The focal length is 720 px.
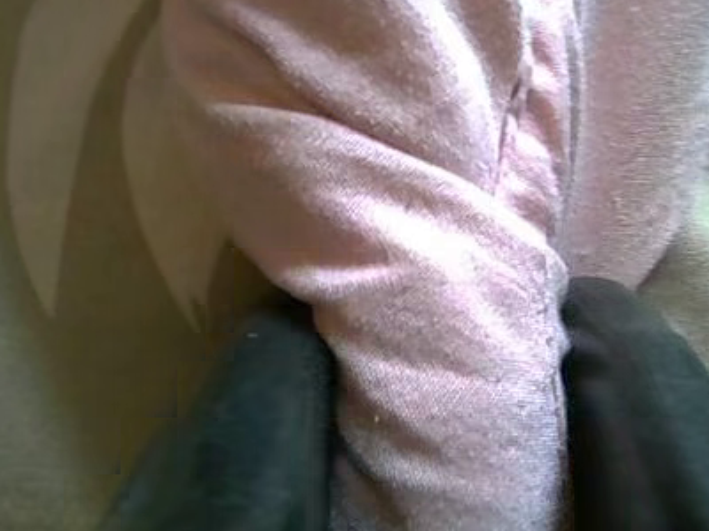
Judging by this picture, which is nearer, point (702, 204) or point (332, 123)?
point (332, 123)

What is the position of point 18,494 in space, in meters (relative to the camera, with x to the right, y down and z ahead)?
(-0.051, 0.035, 0.111)

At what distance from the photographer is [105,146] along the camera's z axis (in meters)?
0.101

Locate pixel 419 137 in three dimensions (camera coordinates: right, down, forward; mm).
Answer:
(6, -13, 70)

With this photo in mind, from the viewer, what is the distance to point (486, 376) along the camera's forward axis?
6.9 centimetres

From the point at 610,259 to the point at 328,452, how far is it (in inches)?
2.04

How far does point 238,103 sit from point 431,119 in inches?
0.82

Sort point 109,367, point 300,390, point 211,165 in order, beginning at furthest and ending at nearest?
point 109,367 > point 211,165 > point 300,390

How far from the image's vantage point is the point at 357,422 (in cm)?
7.0

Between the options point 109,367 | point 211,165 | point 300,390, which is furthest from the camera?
point 109,367

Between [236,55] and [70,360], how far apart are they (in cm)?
5.6

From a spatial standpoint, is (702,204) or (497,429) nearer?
(497,429)

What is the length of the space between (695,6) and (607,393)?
0.188 feet

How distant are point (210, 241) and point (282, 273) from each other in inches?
0.83

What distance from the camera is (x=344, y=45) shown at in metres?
0.069

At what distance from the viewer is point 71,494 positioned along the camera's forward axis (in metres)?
0.110

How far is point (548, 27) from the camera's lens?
8.4cm

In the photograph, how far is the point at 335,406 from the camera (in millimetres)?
72

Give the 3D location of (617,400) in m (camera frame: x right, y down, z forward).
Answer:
(0.026, 0.013, 0.068)

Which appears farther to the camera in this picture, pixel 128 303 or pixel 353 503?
pixel 128 303

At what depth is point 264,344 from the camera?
0.231 feet

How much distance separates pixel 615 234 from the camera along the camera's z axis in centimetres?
9.8
